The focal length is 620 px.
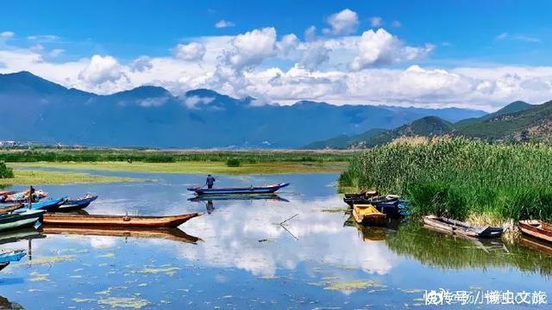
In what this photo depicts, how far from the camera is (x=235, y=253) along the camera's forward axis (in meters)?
25.5

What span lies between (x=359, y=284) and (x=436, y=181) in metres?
16.7

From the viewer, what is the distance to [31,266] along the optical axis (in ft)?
74.9

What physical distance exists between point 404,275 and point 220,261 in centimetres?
698

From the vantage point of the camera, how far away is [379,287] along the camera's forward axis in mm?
19922

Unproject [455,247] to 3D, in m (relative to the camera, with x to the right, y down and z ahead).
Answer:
(7.76, 4.00, 26.81)

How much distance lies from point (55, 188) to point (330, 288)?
42129 mm

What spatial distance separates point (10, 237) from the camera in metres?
29.7

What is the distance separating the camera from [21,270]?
72.4 feet

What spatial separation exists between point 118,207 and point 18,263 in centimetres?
1809

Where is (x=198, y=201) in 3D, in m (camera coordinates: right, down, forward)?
(-5.79, 3.53, 46.66)

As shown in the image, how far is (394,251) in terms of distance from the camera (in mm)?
26344

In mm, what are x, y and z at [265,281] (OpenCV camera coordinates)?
(-359, 4204, 20688)

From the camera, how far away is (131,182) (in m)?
63.0

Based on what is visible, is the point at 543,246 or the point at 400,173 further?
the point at 400,173

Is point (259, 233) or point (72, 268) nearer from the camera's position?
point (72, 268)

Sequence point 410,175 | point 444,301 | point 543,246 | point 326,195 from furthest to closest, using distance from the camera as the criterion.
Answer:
point 326,195, point 410,175, point 543,246, point 444,301

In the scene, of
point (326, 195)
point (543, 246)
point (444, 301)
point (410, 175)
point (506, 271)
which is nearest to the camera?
point (444, 301)

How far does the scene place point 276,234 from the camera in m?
30.5

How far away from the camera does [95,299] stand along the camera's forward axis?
727 inches

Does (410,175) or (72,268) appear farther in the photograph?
(410,175)

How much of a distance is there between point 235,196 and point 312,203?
26.3 feet

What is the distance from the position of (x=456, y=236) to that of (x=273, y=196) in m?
23.8
